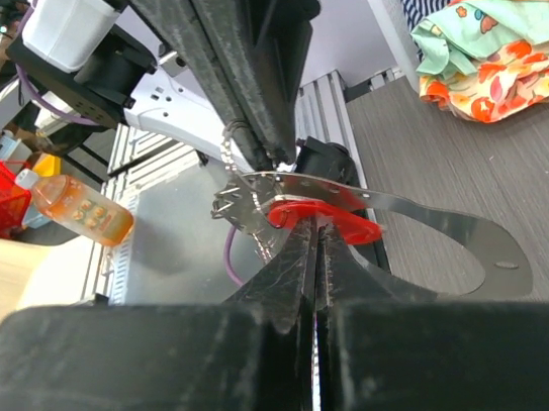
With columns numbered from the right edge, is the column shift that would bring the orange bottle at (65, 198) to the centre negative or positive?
negative
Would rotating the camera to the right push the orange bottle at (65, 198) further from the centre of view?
yes
